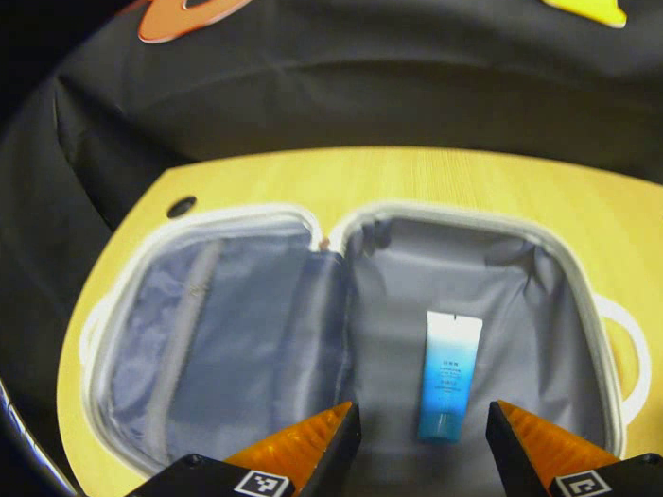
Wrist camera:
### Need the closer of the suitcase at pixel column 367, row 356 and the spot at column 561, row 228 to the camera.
The suitcase at pixel column 367, row 356 is nearer.

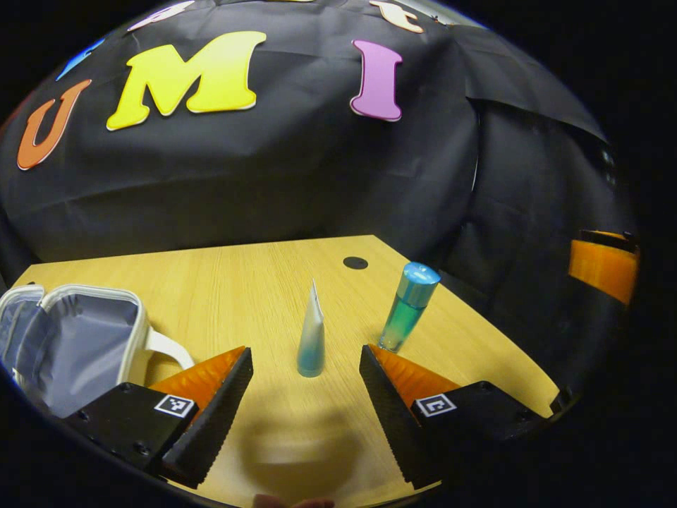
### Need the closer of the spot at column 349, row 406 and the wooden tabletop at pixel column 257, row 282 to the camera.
The spot at column 349, row 406 is nearer.

